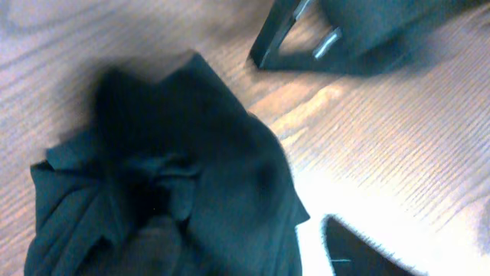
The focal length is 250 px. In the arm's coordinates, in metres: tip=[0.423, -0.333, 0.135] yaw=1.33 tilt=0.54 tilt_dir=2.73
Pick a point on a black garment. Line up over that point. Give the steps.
Black garment: pixel (176, 169)
Where the gripper would land: (231, 188)
Offset right in the image ≈ -0.048 m
Offset up in the image ≈ 0.016 m
Image right, in the arm's axes = (cos(yaw), sin(yaw)) = (cos(1.33), sin(1.33)) = (0.238, 0.971)
Image up, in the arm's axes = (-sin(yaw), cos(yaw)) = (-0.971, 0.238)
Move = offset right · image right + offset up · image up = -0.048 · (0.238, 0.971) + 0.016 · (-0.971, 0.238) = (-0.027, -0.043) m
New position = tip + move = (0.423, -0.333) + (-0.027, -0.043) = (0.396, -0.376) m
Distance to move = √((-0.027)² + (-0.043)²) = 0.051 m
Lined up to begin with (within 0.02 m)? 0.051 ≥ 0.02, so no
